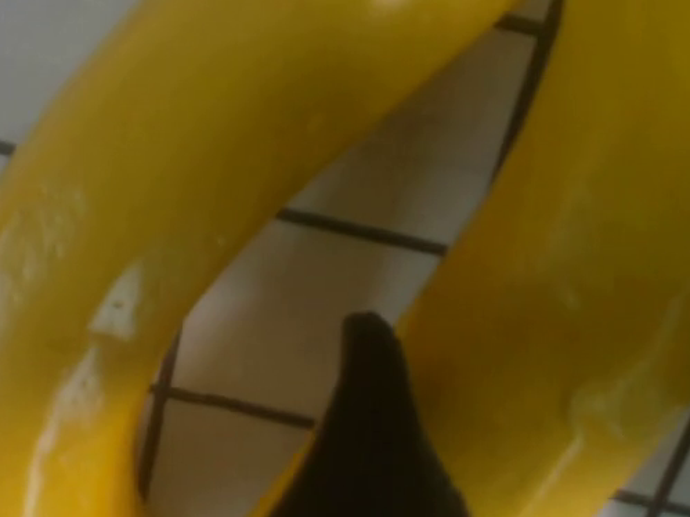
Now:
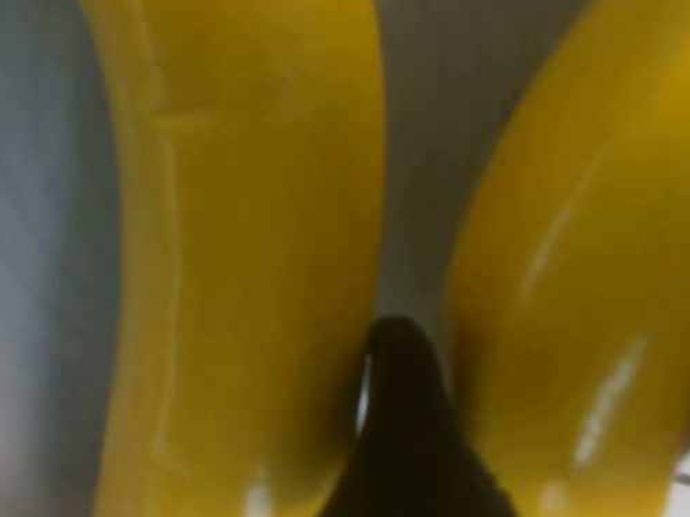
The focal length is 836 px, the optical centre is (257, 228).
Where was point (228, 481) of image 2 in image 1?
out of view
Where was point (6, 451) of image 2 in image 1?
out of view
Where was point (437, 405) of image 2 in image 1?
on the gripper
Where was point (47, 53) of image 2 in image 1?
out of view
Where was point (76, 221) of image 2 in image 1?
out of view
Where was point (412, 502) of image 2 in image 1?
on the gripper
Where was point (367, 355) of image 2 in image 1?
on the gripper
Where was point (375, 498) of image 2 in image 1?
on the gripper
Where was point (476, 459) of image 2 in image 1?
on the gripper
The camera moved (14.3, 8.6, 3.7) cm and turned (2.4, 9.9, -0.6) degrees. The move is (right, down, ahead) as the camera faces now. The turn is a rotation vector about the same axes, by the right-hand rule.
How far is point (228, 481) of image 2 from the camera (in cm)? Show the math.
Match in image 1: out of view, so can't triangulate
Estimated depth ~ 10.6 cm
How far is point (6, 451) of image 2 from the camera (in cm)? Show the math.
Match in image 1: out of view, so can't triangulate
Estimated depth ~ 15.2 cm
